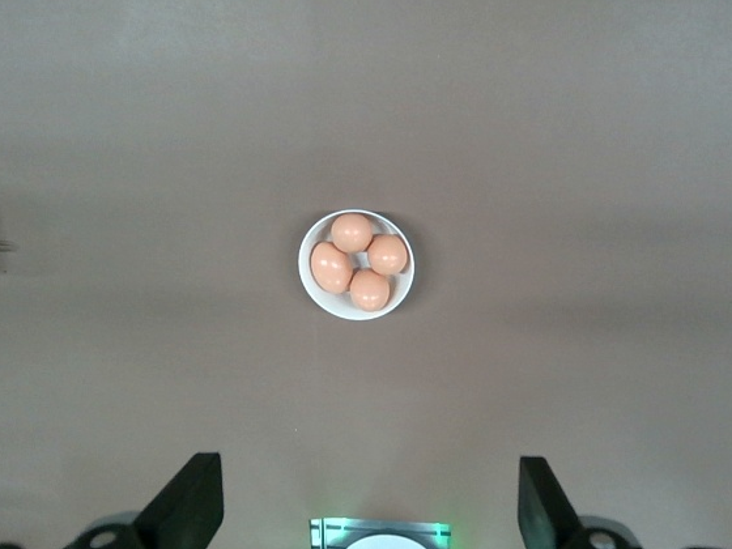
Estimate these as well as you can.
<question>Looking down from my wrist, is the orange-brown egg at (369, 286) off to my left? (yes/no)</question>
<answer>Yes</answer>
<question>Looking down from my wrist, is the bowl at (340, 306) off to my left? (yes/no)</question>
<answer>Yes</answer>
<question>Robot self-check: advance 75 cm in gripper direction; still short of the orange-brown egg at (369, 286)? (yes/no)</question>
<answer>No</answer>
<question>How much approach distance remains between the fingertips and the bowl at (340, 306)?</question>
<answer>About 15.1 in along the axis.</answer>
